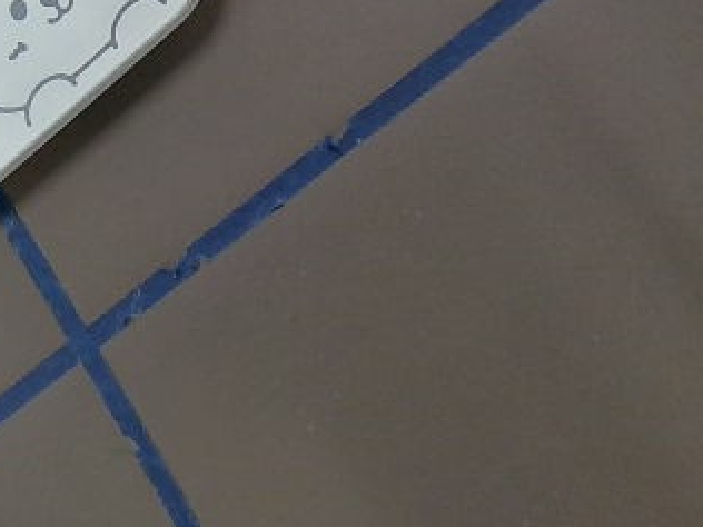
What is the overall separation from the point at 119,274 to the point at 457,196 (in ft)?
0.444

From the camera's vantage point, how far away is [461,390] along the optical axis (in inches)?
14.11

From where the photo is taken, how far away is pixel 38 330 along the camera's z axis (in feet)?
1.341

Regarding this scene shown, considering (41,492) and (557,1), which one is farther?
(41,492)

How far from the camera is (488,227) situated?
0.357 m

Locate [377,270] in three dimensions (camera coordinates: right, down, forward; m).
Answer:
(0.009, 0.002, 0.368)

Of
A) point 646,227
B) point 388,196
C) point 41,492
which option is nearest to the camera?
point 646,227

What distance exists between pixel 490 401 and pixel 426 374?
2.3cm

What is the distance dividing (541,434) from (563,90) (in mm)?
114

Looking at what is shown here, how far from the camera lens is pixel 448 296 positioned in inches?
14.19

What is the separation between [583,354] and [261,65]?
15.4 cm

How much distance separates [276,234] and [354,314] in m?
0.041

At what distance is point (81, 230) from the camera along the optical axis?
40.4 cm

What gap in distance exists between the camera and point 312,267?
375 millimetres

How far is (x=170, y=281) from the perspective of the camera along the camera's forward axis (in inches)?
15.40

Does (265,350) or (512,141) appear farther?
(265,350)

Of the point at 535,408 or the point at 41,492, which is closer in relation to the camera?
the point at 535,408

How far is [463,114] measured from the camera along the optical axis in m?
0.360

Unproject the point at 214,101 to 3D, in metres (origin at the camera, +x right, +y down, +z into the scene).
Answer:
(-0.052, -0.062, 0.388)

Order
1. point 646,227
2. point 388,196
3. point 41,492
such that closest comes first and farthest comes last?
point 646,227
point 388,196
point 41,492

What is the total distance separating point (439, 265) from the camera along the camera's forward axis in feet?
1.186

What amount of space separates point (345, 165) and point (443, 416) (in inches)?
3.71

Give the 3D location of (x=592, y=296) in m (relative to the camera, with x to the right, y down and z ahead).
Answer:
(0.077, 0.011, 0.347)
